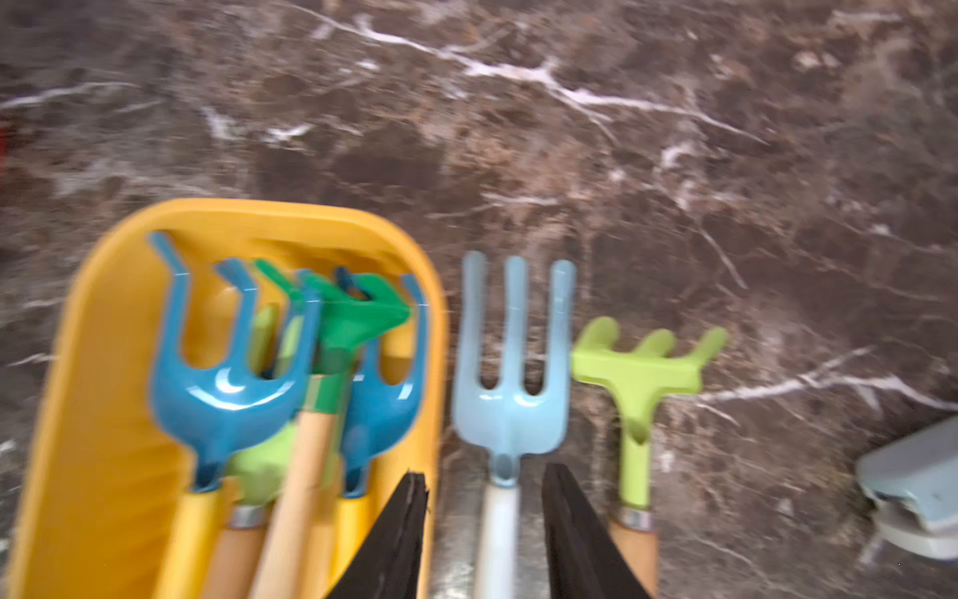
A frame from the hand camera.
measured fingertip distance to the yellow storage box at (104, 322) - 0.185 m.
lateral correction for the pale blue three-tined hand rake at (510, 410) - Right.
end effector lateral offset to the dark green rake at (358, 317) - Left 0.065 m.
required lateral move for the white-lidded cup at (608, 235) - White-lidded cup not visible.
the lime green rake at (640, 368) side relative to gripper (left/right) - Right.
